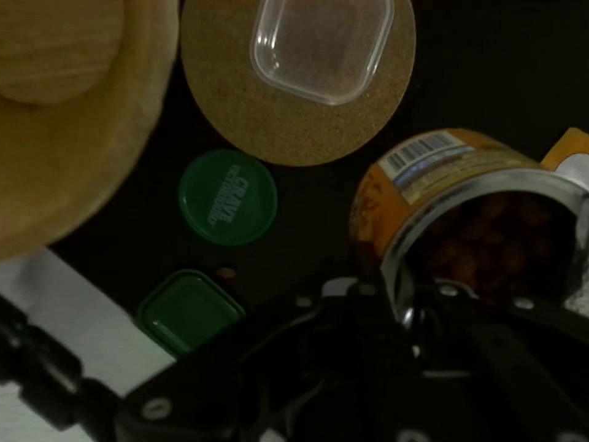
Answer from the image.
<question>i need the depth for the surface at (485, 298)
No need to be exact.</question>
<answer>0.17 meters</answer>
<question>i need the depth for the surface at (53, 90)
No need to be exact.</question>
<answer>0.36 meters</answer>
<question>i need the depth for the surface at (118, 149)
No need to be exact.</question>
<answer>0.23 meters</answer>
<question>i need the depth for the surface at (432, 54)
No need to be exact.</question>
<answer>0.35 meters</answer>
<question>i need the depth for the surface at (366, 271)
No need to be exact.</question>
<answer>0.14 meters</answer>
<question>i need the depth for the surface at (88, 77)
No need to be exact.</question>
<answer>0.36 meters</answer>
